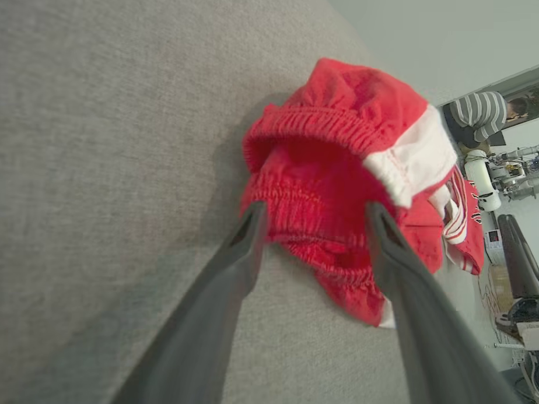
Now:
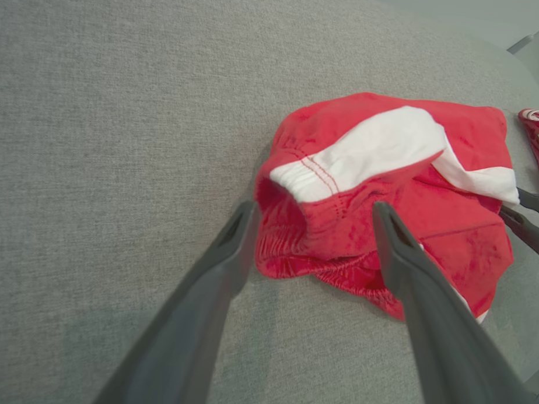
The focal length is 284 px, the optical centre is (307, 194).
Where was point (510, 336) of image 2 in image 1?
hidden
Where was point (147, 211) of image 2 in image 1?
[71, 90]
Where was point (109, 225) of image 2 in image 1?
[0, 85]
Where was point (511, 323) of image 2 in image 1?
hidden
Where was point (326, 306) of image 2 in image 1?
[282, 286]
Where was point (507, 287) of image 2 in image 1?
hidden
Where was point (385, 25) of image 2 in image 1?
[352, 37]
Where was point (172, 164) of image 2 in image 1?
[124, 46]
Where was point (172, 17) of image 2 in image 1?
out of view
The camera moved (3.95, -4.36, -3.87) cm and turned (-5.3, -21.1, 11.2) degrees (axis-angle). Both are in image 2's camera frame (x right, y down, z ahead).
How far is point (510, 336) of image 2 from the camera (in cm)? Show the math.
Match in image 1: hidden, so can't triangulate
Estimated depth ~ 27.8 cm
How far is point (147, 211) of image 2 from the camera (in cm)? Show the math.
Match in image 1: (71, 90)
Lens distortion: too large to triangulate
Estimated depth ~ 15.9 cm
